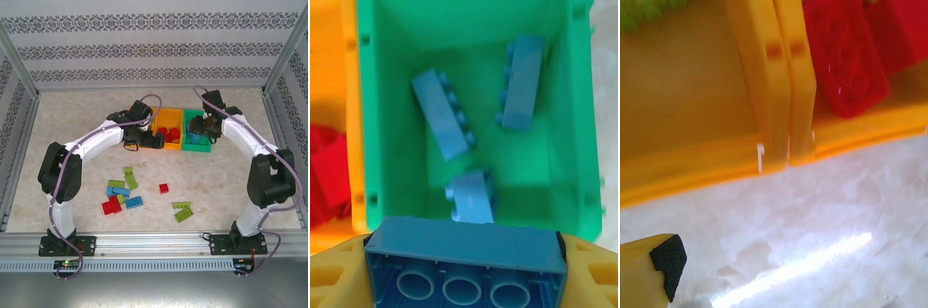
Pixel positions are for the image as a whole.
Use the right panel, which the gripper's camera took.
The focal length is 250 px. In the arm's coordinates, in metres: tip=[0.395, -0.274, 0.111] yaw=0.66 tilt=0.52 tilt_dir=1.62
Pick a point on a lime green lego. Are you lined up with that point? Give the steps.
Lime green lego: at (633, 11)
Going straight down, the gripper lands at: (766, 199)
Gap right in the picture ≈ -0.078 m
Gap up in the picture ≈ 0.113 m
Picture right, in the arm's axes = (cos(yaw), sin(yaw)) = (cos(0.66), sin(0.66)) = (0.790, 0.613)
Picture up, in the arm's axes = (-sin(yaw), cos(yaw)) = (-0.613, 0.790)
Move = gap right * picture right + gap up * picture up = -0.078 * (0.790, 0.613) + 0.113 * (-0.613, 0.790) = (-0.131, 0.041) m
Goal = tip + move = (0.395, -0.274) + (-0.131, 0.041) = (0.264, -0.233) m
Distance to move = sqrt((-0.131)^2 + 0.041^2) = 0.137 m
Lined up (within 0.02 m)? 0.137 >= 0.02, so no
